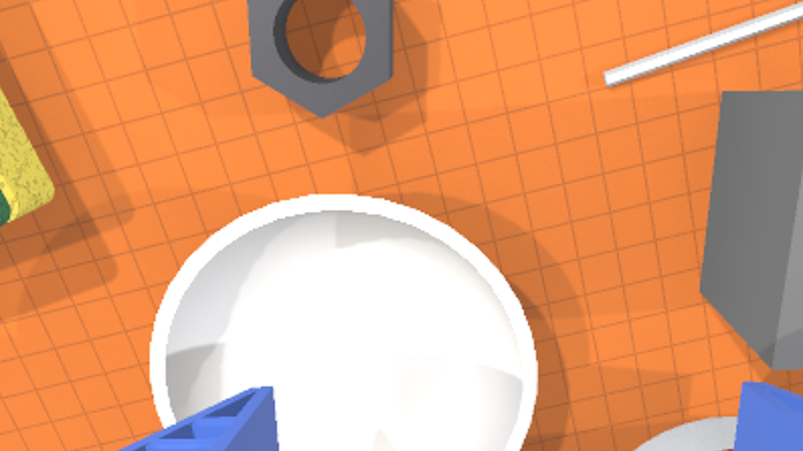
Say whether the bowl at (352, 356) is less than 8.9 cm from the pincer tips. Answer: yes
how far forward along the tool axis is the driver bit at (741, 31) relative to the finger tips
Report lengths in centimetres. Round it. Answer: ~4 cm
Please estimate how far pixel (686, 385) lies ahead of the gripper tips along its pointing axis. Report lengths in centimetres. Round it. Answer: ~4 cm
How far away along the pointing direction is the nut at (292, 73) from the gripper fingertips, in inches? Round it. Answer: ~1 in
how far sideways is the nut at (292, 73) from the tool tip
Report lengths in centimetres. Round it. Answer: 4 cm left
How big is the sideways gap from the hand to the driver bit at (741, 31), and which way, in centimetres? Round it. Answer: 5 cm right
